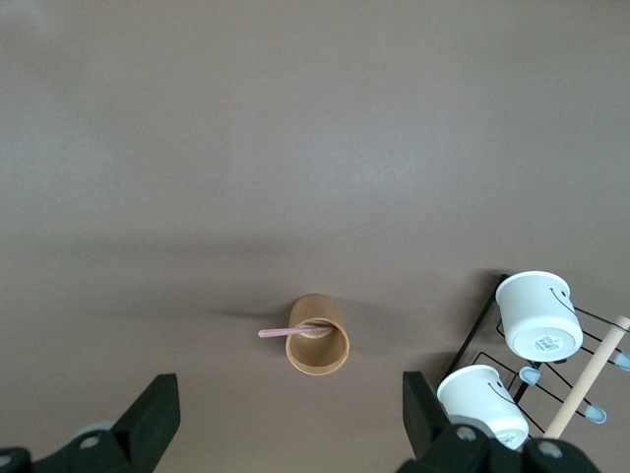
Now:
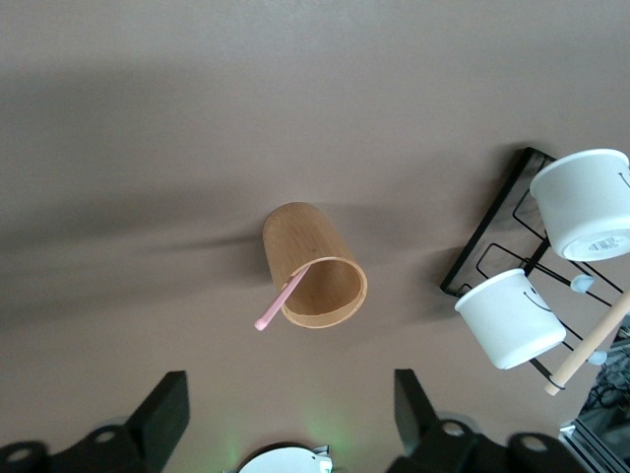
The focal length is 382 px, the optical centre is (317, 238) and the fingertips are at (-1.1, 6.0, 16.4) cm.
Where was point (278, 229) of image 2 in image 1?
[298, 305]
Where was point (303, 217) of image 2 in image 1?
[316, 299]
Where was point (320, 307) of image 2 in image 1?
[317, 363]
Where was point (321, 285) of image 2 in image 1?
[323, 351]
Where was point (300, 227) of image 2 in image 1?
[312, 303]
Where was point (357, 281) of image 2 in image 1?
[343, 344]
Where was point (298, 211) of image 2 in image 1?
[315, 296]
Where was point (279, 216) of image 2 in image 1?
[302, 299]
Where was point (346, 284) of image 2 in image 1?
[339, 350]
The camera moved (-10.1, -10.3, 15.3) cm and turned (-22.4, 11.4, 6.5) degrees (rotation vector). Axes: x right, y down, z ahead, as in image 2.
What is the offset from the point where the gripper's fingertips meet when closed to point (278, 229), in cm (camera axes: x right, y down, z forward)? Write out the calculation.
In image 1: (298, 305)
Lens distortion: small
Without the rotation = (298, 305) rotated by (22.4, -11.4, -6.5) degrees = (218, 160)
Parallax in y = 160 - 229 = -69 px
Pixels from centre = 160 - 238 = -78 px
Depth = (focal length * move down - pixels from centre * move ahead) / parallax = (382 * (-10.3) - (-78) * 15.3) / (-69) = (-3934.6 - (-1193.4)) / (-69) = -2741.2 / (-69) = 39.7 cm
Right of the camera = (x - centre x) * depth / focal length = (278 - 317) * 39.7 / 382 = -4.1 cm
Down from the camera = (y - centre y) * depth / focal length = (229 - 238) * 39.7 / 382 = -0.9 cm
From the fingertips = (right, down, depth) - fingertips = (-4.1, -0.9, 39.7) - (-1.1, 6.0, 16.4) = (-3.0, -6.9, 23.3) cm
If I closed now, would that point be between the fingertips? no
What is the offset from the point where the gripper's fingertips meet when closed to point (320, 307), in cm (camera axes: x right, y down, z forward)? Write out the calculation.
In image 1: (317, 363)
Lens distortion: small
Without the rotation = (317, 363) rotated by (22.4, -11.4, -6.5) degrees = (246, 214)
Parallax in y = 214 - 307 = -93 px
Pixels from centre = 214 - 238 = -24 px
Depth = (focal length * move down - pixels from centre * move ahead) / parallax = (382 * (-10.3) - (-24) * 15.3) / (-93) = (-3934.6 - (-367.2)) / (-93) = -3567.4 / (-93) = 38.4 cm
Right of the camera = (x - centre x) * depth / focal length = (320 - 317) * 38.4 / 382 = 0.3 cm
Down from the camera = (y - centre y) * depth / focal length = (307 - 238) * 38.4 / 382 = 6.9 cm
From the fingertips = (right, down, depth) - fingertips = (0.3, 6.9, 38.4) - (-1.1, 6.0, 16.4) = (1.4, 0.9, 22.0) cm
If I closed now, would that point be between the fingertips? no
